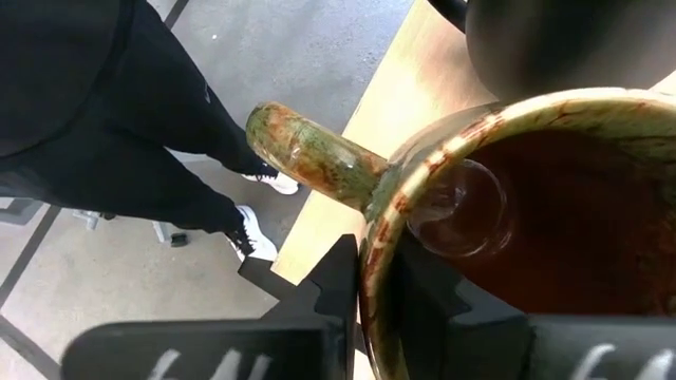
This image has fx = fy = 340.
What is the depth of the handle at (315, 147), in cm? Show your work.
Real size ≈ 1.8 cm
Endpoints: (298, 181), (326, 128)
Size in pixels = sqrt((326 - 298)^2 + (181 - 128)^2) = 60 px
Depth = focal length * real size / size in pixels = 340 * 1.8 / 60 = 10.2 cm
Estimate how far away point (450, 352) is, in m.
0.061
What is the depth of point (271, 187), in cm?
114.9
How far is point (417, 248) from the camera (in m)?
0.095
